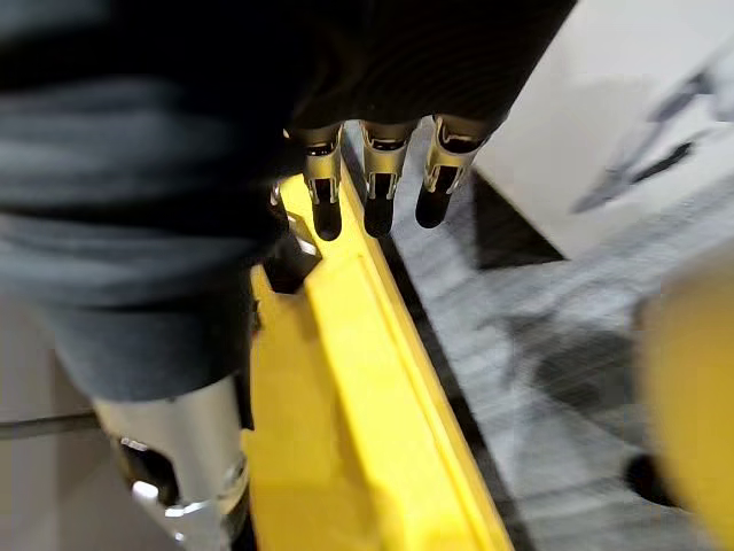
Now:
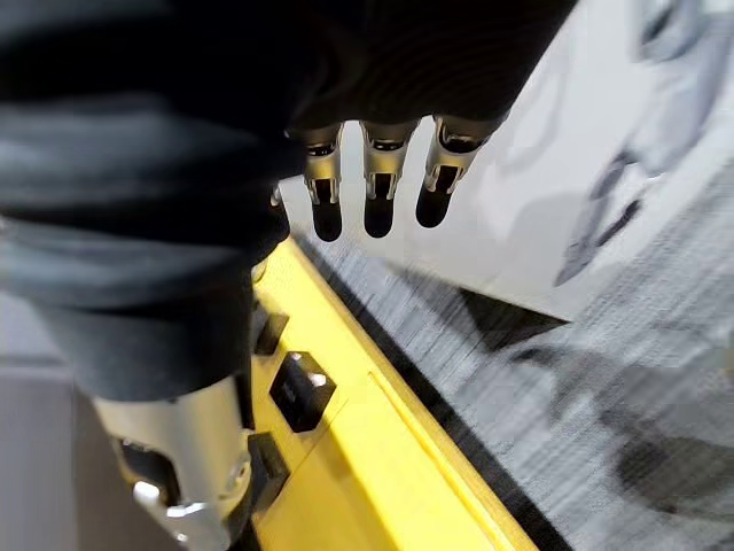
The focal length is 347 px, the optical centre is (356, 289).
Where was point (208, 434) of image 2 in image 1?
on the gripper
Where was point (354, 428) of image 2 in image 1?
[334, 299]
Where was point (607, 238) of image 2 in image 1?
[645, 175]
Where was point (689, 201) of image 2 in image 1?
out of view
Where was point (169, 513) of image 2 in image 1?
on the gripper
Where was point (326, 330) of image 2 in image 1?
hidden
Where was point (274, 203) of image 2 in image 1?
on the gripper
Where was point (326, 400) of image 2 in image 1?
[313, 269]
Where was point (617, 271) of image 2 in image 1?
[633, 221]
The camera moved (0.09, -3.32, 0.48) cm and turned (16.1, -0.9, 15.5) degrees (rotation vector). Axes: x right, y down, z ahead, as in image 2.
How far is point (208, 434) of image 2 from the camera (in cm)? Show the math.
In image 1: it moves with the camera, so can't triangulate
Depth ~ 6.8 cm
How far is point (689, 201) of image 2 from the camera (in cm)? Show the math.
In image 1: out of view, so can't triangulate
Depth ~ 44.5 cm
